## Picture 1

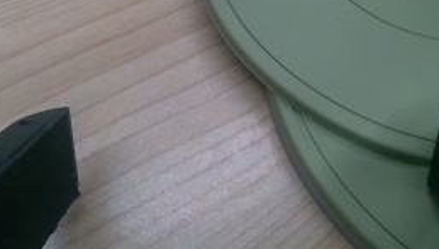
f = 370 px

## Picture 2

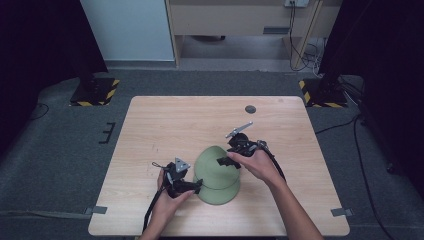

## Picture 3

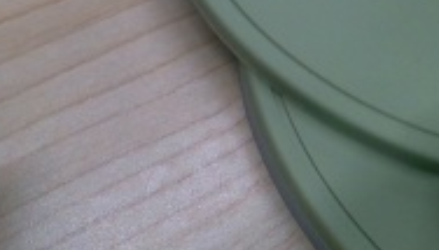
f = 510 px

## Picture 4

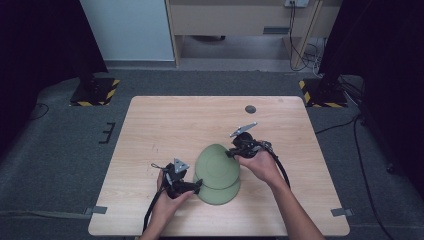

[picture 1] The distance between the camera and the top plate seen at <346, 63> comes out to 10 cm.
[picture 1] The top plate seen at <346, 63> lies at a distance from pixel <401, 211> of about 4 cm.
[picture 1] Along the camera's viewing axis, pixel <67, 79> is 12 cm out.
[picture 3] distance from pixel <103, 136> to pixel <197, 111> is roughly 2 cm
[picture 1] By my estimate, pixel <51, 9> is 13 cm from the camera.
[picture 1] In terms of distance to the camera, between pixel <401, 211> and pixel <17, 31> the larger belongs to pixel <17, 31>.
